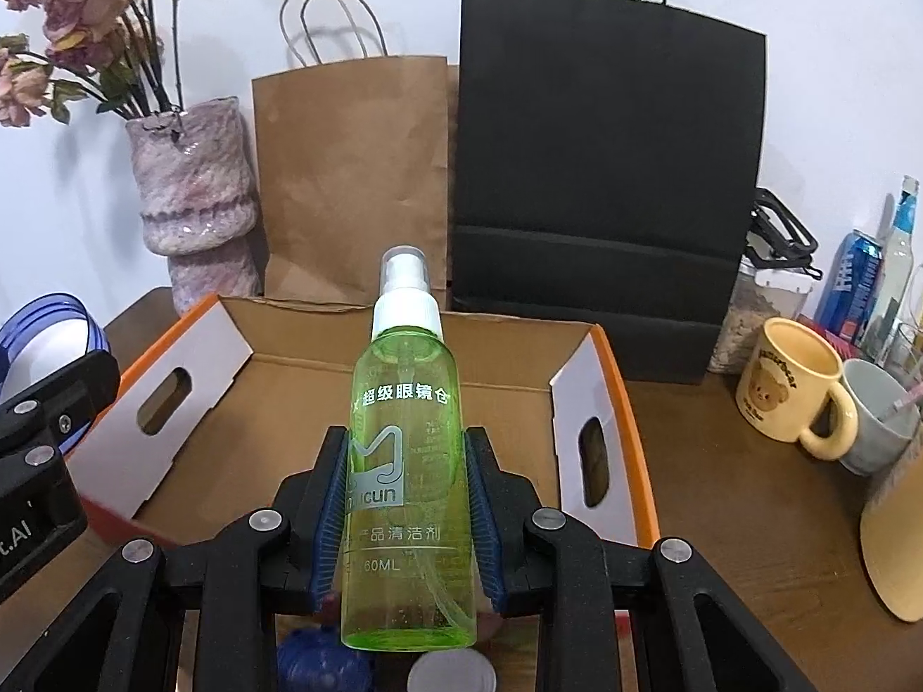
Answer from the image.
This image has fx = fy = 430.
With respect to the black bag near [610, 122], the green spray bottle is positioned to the left in the frame.
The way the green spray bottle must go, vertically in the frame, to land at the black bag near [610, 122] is up.
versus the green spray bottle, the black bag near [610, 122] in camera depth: farther
